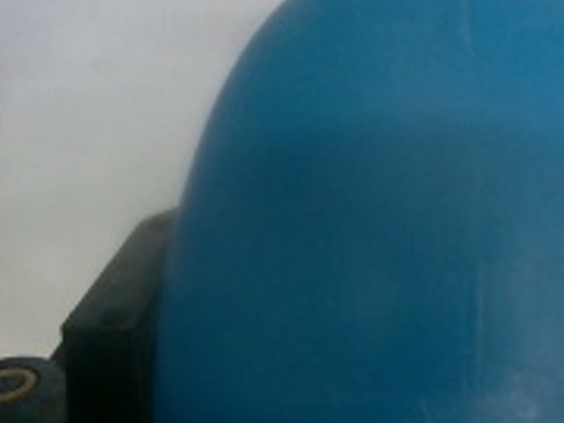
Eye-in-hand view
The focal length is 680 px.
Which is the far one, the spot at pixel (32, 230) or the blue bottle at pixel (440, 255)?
the spot at pixel (32, 230)
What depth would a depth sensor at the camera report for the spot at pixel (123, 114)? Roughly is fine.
33 centimeters
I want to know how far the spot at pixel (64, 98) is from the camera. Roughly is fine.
33 centimeters
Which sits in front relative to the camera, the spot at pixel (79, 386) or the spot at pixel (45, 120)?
the spot at pixel (79, 386)
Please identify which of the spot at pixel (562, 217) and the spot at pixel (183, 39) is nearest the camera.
the spot at pixel (562, 217)
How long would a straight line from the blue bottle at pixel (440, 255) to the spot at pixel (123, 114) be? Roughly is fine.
29 centimeters
